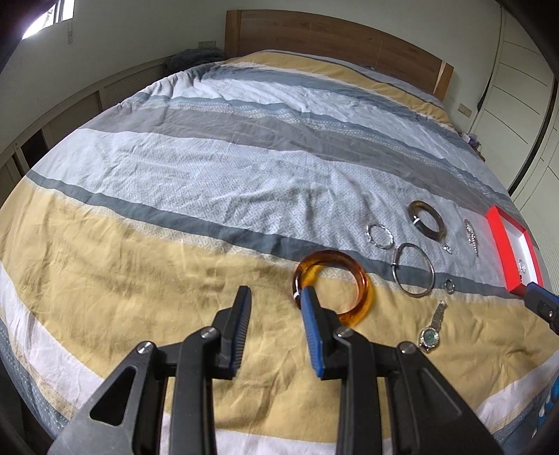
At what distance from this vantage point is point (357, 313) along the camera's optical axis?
182 mm

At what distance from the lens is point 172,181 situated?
263 millimetres

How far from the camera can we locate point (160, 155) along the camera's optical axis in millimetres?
298

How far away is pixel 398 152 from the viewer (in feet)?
1.384

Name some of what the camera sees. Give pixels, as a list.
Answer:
- amber bangle (362, 280)

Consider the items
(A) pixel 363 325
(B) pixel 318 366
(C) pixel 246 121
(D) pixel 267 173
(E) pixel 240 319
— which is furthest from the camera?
(C) pixel 246 121

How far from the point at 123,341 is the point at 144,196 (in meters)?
0.180

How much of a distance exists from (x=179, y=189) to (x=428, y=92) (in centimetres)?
184.0

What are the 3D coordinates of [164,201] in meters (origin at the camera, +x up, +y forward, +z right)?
(0.043, 0.238, -0.139)

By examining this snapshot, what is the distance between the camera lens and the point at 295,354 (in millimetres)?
152

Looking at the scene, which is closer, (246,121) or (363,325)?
(363,325)

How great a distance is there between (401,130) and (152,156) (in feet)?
2.348

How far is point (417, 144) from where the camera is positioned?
0.513 m

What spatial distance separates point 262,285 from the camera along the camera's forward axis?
189mm

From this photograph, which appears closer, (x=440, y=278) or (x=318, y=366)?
(x=318, y=366)

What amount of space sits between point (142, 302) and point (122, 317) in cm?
2.6

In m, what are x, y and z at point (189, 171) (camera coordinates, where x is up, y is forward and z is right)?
(0.092, 0.282, -0.126)

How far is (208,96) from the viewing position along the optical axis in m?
0.522
